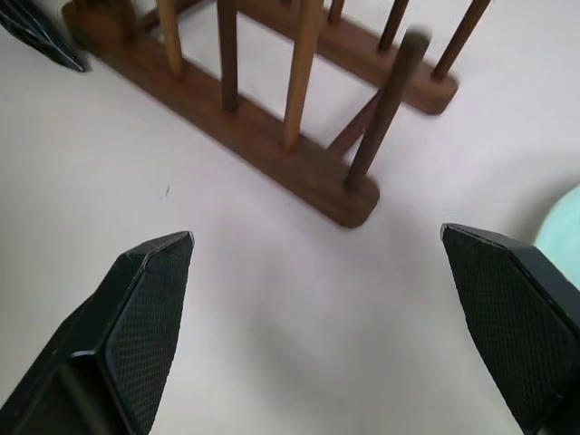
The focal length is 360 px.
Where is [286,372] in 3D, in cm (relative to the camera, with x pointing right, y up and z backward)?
(0.1, -6.5, -14.8)

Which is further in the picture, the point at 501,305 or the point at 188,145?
the point at 188,145

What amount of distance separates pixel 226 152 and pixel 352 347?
4.72 inches

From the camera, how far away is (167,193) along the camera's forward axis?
183 millimetres

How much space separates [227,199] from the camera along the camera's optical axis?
185 mm

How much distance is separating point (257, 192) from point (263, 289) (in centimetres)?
5.3

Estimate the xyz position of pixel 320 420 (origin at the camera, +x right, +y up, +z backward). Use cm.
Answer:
(1.4, -8.1, -14.1)

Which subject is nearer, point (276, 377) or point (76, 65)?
point (276, 377)

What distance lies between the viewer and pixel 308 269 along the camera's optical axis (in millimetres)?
171

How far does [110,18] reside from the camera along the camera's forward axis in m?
0.21

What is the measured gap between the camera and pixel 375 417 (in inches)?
5.57

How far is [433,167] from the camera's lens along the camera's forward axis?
0.20 meters

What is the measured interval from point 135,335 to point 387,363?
11.9cm

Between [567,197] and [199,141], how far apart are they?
0.19m

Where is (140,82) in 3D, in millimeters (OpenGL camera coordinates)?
(-85, 79, -210)

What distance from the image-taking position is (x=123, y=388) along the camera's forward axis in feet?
0.20

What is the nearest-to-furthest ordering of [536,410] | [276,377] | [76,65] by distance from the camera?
1. [536,410]
2. [276,377]
3. [76,65]

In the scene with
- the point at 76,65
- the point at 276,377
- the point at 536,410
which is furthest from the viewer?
the point at 76,65

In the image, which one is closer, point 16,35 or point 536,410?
point 536,410

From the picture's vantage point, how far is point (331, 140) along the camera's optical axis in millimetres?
209

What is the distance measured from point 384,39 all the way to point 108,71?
0.573ft

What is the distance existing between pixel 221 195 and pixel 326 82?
108 mm

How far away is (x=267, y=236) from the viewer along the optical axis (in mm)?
177
